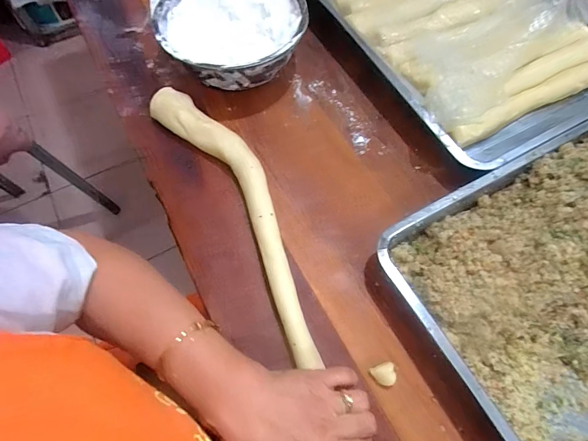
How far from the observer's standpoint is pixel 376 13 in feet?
1.89

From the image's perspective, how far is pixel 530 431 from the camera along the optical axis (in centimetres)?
34.1

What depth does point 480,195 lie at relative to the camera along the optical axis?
43.2cm

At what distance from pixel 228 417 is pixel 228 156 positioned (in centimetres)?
31.4

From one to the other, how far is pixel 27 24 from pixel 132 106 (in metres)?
1.59

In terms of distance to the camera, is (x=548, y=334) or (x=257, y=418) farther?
(x=548, y=334)

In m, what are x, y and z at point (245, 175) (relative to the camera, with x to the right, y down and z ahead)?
(-0.065, -0.060, 0.462)

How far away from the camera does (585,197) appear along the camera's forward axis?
38.6 centimetres

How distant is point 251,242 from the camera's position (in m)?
0.44

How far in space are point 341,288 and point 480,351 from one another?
0.533ft

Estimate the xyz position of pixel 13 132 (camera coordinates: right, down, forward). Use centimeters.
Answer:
(-65.3, -20.5, 81.1)

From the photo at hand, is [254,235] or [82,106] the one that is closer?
[254,235]

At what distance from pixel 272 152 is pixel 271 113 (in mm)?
72

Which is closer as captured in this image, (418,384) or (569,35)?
(418,384)

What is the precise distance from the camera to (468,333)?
0.36m

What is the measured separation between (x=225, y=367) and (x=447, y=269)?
0.25m

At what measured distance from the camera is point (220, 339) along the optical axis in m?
0.32

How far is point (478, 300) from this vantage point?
35.8cm

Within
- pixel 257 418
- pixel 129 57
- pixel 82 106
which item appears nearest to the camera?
pixel 257 418

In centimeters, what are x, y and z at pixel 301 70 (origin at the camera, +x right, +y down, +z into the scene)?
(1.2, -24.9, 57.9)

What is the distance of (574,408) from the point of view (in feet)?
1.19

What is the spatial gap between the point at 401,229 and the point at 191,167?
0.30 meters

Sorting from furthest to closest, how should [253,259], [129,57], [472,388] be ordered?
[129,57], [253,259], [472,388]
